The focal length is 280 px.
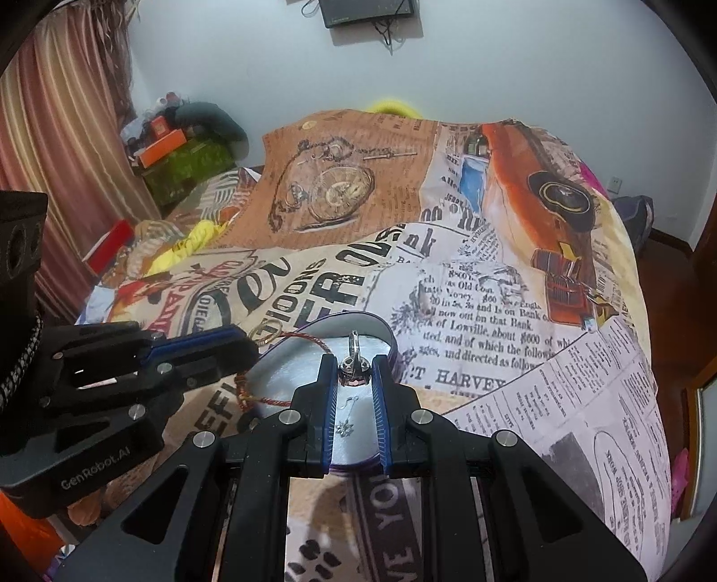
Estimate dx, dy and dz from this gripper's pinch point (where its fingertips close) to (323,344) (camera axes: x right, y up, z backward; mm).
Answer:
(-18, 5, -48)

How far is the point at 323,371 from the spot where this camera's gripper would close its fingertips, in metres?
0.026

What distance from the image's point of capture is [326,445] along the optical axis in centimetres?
7.2

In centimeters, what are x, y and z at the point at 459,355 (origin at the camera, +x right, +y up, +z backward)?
(7.7, -4.2, -18.0)

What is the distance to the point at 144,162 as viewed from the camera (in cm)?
105.4

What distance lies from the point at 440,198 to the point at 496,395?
30.9 cm

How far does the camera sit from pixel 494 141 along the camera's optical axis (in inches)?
19.41

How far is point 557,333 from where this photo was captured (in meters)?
0.166

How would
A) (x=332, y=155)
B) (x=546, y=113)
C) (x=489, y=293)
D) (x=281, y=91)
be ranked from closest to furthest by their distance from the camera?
(x=489, y=293), (x=332, y=155), (x=546, y=113), (x=281, y=91)

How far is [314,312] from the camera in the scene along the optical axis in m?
0.227

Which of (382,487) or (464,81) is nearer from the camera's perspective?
(382,487)

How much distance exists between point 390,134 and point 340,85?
0.847 m

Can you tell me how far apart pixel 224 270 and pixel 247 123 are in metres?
1.438

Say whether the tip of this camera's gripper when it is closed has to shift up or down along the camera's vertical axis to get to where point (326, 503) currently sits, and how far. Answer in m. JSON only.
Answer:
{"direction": "down", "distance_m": 0.085}

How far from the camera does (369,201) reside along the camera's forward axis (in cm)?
43.2

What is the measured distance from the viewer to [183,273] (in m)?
0.379

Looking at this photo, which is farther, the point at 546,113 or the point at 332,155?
the point at 546,113

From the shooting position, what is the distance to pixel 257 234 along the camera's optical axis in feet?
1.641

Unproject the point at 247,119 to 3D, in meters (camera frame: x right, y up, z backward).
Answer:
(-0.602, 1.043, -1.316)

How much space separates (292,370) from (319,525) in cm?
10.3

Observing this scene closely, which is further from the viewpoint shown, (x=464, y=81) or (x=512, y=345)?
(x=464, y=81)

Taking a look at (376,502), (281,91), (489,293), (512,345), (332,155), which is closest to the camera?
(376,502)

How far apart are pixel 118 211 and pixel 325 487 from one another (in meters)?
1.938

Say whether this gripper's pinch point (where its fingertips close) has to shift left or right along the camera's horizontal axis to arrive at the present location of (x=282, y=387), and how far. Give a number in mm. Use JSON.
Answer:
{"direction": "left", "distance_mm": 43}

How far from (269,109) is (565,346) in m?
1.642

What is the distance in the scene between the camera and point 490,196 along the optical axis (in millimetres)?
408

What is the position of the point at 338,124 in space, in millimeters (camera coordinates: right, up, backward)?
(-25, 388, -539)
